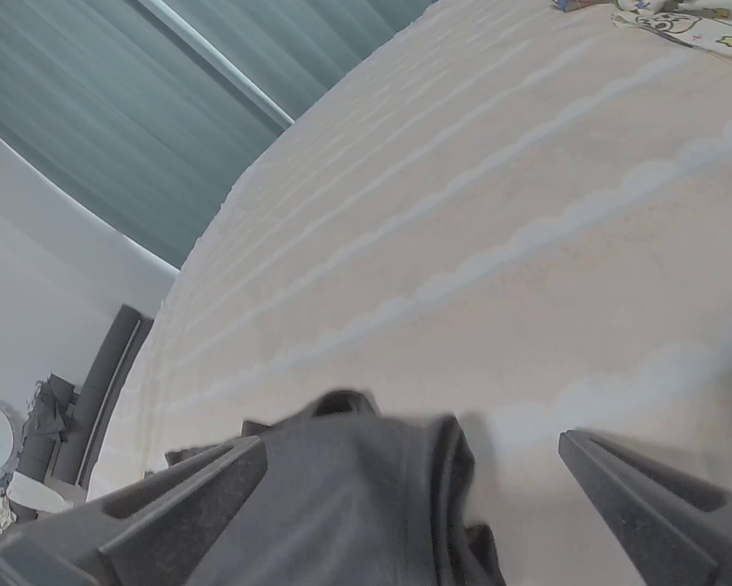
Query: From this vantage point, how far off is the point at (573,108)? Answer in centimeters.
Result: 15.1 centimeters
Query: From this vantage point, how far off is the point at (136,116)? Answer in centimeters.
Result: 140.1 centimeters
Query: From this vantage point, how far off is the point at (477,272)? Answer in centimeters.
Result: 14.5 centimeters
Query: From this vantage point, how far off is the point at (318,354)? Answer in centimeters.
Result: 20.6 centimeters
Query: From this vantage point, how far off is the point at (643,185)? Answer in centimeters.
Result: 10.0 centimeters
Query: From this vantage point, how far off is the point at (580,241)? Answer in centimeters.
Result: 11.3 centimeters
